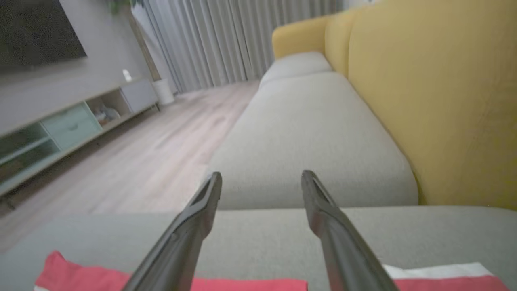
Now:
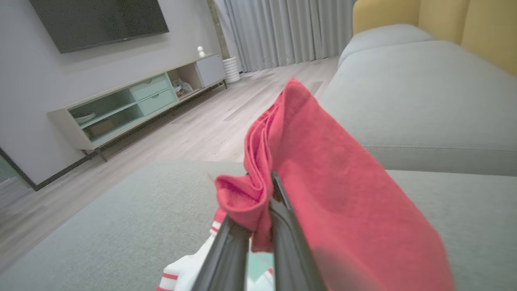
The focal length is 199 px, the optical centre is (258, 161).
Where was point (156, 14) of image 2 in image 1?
[70, 40]
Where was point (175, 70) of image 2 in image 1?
[96, 98]
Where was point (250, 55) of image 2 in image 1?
[184, 76]
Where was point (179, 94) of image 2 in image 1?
[103, 122]
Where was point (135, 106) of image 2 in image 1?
[49, 141]
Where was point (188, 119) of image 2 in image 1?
[115, 148]
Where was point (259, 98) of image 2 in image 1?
[192, 122]
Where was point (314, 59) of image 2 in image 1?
[246, 79]
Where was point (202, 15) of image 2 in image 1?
[127, 38]
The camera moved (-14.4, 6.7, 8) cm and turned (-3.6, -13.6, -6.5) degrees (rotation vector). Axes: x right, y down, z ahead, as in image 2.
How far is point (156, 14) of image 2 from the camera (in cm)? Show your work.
In image 1: (70, 40)
Lens distortion: too large to triangulate
Estimated depth ≈ 217.1 cm
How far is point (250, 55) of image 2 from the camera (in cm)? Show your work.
In image 1: (184, 76)
Lens distortion: small
Without the rotation = (184, 76) rotated by (3.6, 13.6, 6.5) degrees = (243, 61)
Disparity in x = 243 − 250 = -7 px, too small to triangulate
Estimated depth ≈ 360.0 cm
